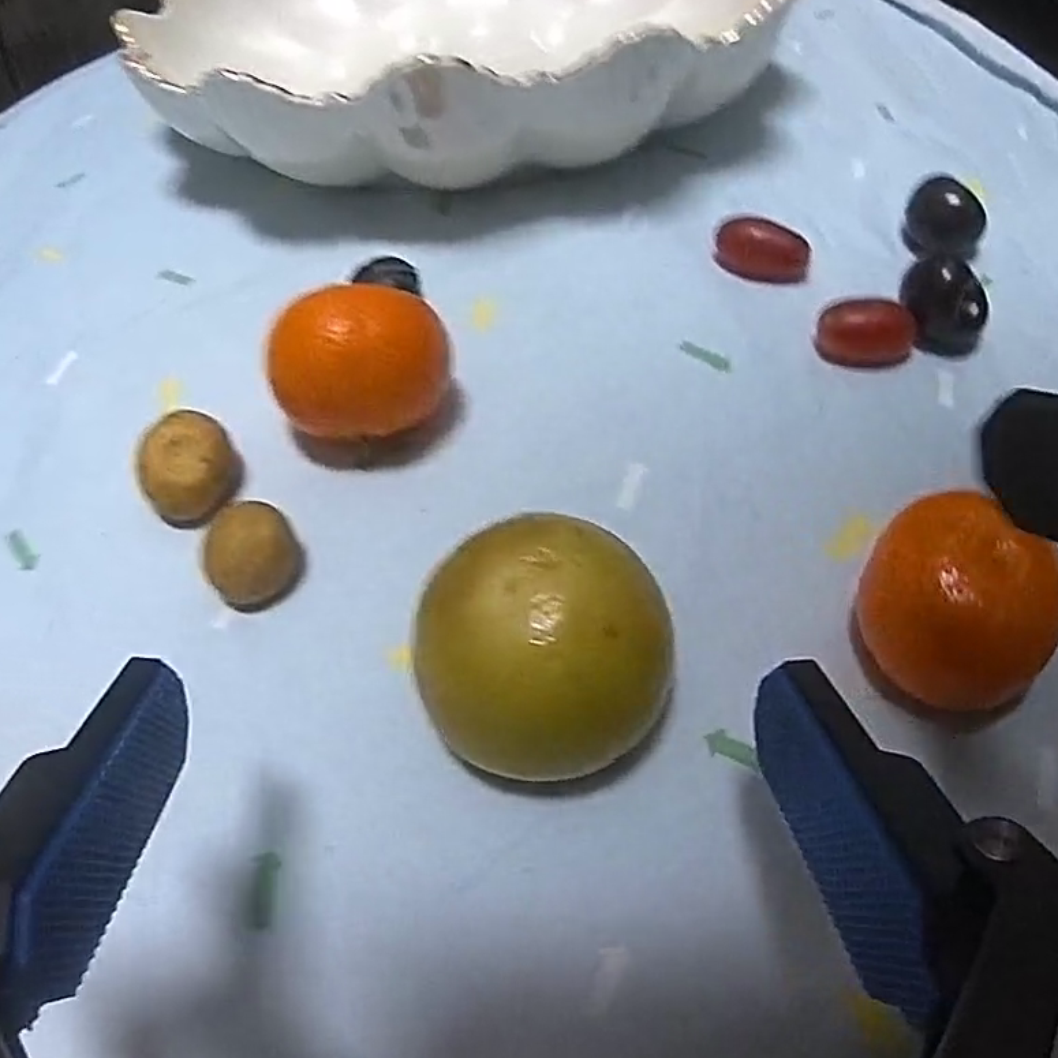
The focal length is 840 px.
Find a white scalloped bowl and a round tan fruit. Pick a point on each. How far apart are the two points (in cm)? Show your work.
White scalloped bowl: at (481, 29), depth ≈ 38.2 cm
Round tan fruit: at (542, 651), depth ≈ 12.9 cm
Offset in the image plane ≈ 24.0 cm
Depth offset = 38.2 - 12.9 = 25.3 cm
Distance = √(offset in the image plane² + depth offset²) = √(24.0² + 25.3²) = 34.9 cm
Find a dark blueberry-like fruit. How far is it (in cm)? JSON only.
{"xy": [944, 220], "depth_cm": 23.0}
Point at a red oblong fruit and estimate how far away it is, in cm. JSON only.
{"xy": [762, 251], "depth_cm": 23.6}
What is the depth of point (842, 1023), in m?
0.110
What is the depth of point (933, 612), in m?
0.133
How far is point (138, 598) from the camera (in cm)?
19.0
